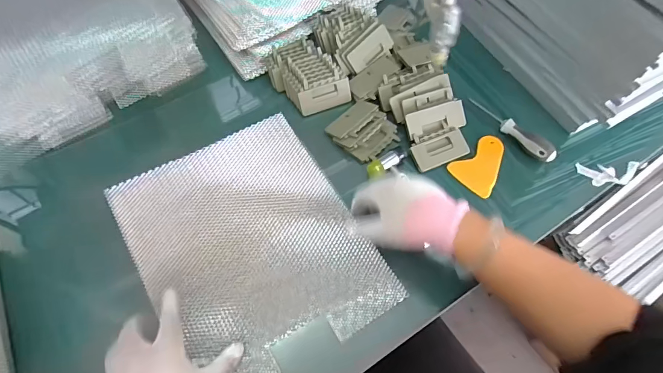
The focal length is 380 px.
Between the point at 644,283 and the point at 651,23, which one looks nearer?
the point at 651,23

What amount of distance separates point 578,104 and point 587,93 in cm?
2.3

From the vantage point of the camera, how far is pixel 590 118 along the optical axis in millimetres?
557

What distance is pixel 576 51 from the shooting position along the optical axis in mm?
534

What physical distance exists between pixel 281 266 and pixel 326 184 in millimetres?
132

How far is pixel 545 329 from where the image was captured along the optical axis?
1.279 feet

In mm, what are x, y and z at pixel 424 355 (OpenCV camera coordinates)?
(149, 269, 607)

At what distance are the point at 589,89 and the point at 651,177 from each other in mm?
303

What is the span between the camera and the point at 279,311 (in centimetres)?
47.5

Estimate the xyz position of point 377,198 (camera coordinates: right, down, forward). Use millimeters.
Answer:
(54, 15, 452)

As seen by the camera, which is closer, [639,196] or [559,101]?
[559,101]

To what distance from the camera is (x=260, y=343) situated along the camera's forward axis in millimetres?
454

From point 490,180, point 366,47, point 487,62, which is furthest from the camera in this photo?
point 487,62

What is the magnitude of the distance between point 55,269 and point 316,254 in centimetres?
56.0

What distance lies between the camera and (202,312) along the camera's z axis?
464 mm

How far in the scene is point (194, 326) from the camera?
1.487 feet

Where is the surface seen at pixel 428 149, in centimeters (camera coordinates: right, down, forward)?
(14.5, -5.5, 56.9)

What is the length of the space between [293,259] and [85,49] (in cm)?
39.5

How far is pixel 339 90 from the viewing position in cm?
60.6

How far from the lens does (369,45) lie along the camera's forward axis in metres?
0.61

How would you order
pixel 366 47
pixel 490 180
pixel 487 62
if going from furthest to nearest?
pixel 487 62, pixel 366 47, pixel 490 180

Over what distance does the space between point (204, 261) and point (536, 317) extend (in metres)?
0.39
